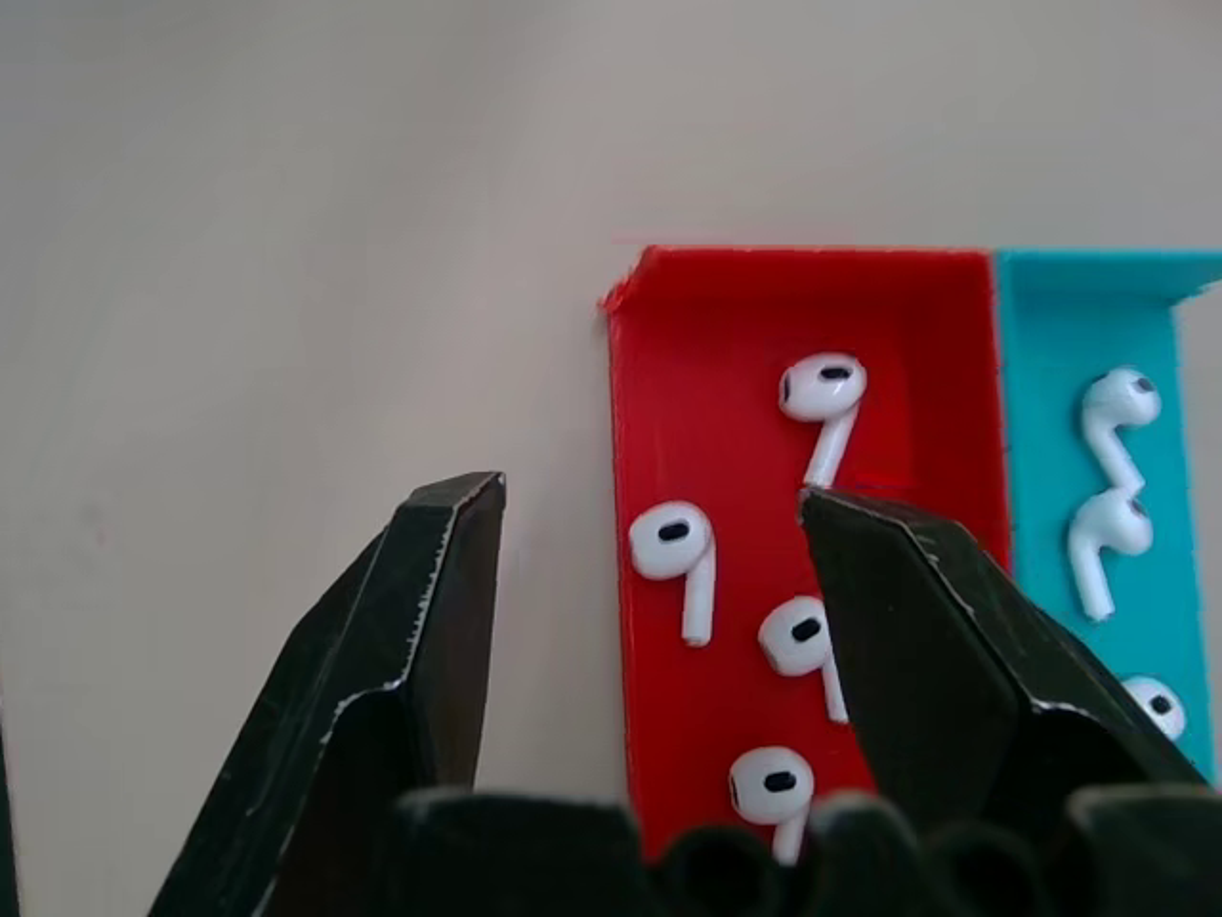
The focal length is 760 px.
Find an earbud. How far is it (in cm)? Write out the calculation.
Position in the image: (825, 383)
Opposite edges: (779, 403), (850, 427)
Span in the image = sqrt((850 - 779)^2 + (427 - 403)^2) = 75 px
Physical span ≈ 1.6 cm
Distance = focal length * physical span / span in the image = 760 * 1.6 / 75 = 16.2 cm
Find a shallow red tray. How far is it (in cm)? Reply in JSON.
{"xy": [680, 348], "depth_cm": 15.5}
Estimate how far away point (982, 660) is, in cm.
6.4
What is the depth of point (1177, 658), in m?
0.165
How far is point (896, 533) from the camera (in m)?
0.077
